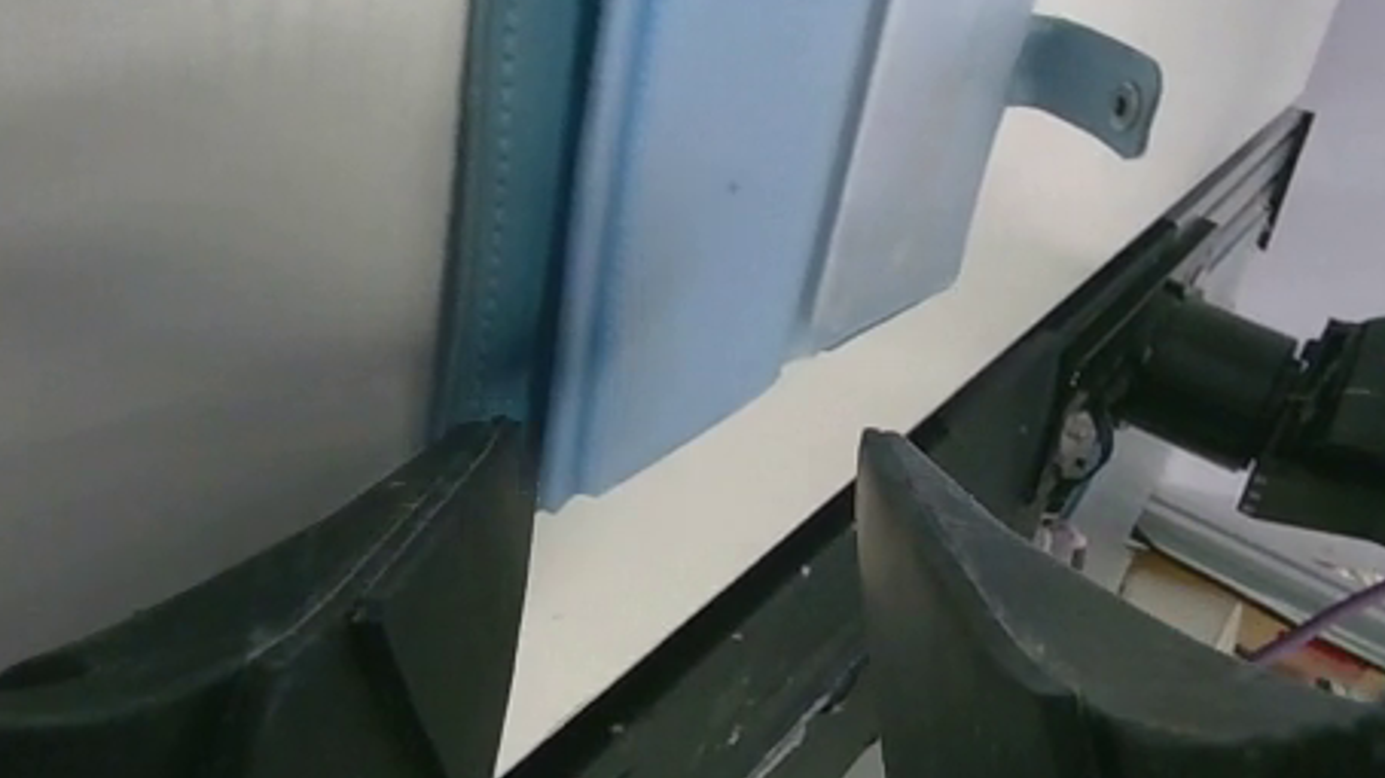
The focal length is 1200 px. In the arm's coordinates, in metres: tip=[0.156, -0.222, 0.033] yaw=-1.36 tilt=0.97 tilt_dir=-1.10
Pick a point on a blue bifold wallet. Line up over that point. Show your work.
Blue bifold wallet: pixel (755, 41)
Going straight down, the gripper lands at: (570, 377)
Offset right in the picture ~ 0.040 m
Offset up in the picture ~ 0.032 m
Picture right, in the arm's axes = (cos(yaw), sin(yaw)) = (cos(-1.36), sin(-1.36)) = (0.209, -0.978)
Picture up, in the arm's axes = (-sin(yaw), cos(yaw)) = (0.978, 0.209)
Move = offset right * picture right + offset up * picture up = 0.040 * (0.209, -0.978) + 0.032 * (0.978, 0.209) = (0.040, -0.032) m
New position = tip + move = (0.156, -0.222) + (0.040, -0.032) = (0.196, -0.254) m
Distance to move = sqrt(0.040**2 + (-0.032)**2) = 0.051 m
Lined up before moving (within 0.02 m)? 0.051 >= 0.02, so no
